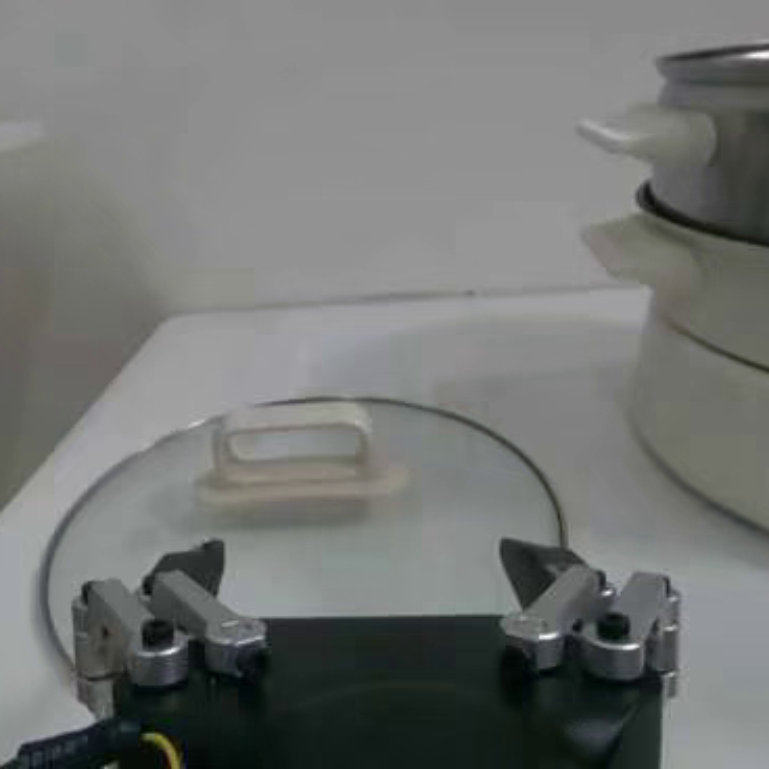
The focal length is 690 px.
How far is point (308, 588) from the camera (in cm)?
34.3
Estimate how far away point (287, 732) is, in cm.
13.0
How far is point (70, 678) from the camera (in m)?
0.30
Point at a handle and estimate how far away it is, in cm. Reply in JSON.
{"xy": [640, 251], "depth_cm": 34.8}
